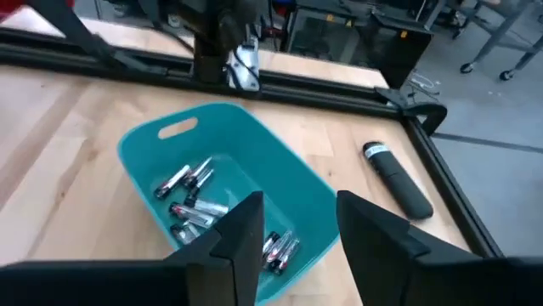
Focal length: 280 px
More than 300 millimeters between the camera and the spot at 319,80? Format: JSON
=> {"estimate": true}
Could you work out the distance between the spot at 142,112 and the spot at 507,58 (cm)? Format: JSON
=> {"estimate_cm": 496.0}
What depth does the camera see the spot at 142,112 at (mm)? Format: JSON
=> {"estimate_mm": 394}
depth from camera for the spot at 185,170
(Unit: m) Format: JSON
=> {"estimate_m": 0.324}
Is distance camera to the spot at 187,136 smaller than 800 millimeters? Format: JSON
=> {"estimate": true}
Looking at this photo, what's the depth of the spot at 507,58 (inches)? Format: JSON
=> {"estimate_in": 147.1}
